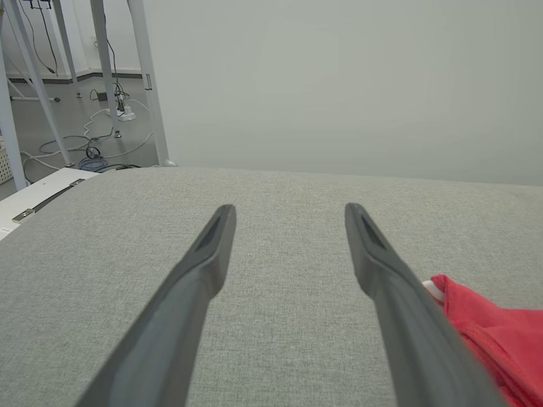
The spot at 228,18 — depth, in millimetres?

Approximately 525 millimetres.

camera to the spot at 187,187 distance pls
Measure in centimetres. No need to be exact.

Approximately 39 centimetres.

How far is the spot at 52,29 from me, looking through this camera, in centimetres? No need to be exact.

Approximately 206 centimetres.

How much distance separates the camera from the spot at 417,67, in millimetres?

Approximately 543 millimetres.

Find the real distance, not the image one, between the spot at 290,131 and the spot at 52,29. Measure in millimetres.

Approximately 2553 millimetres.

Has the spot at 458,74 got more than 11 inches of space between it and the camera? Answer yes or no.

Yes.

